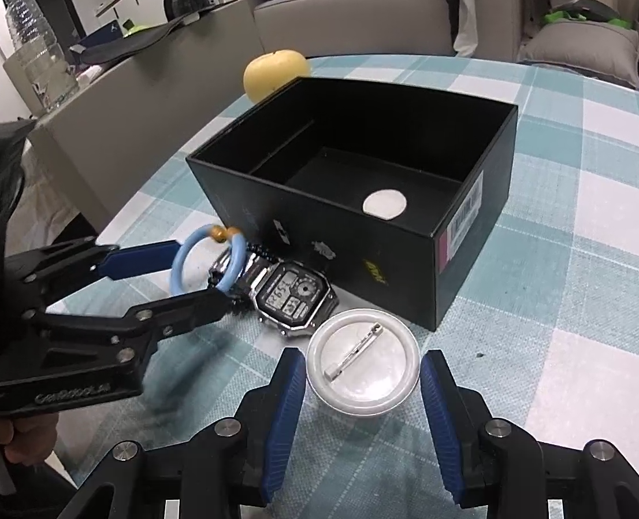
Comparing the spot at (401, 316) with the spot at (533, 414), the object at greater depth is the spot at (401, 316).
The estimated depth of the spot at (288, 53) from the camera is 13 inches.
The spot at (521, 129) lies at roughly 10 inches from the camera.
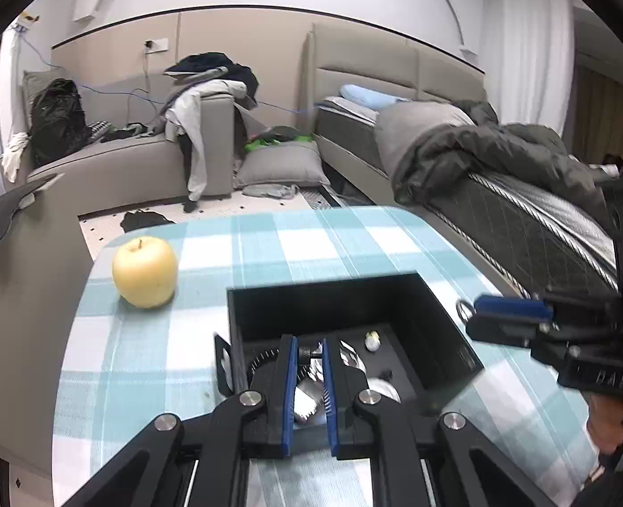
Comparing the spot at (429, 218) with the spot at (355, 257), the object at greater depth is the spot at (429, 218).
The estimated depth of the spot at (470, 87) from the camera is 74 inches.
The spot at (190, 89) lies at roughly 38 inches from the camera.
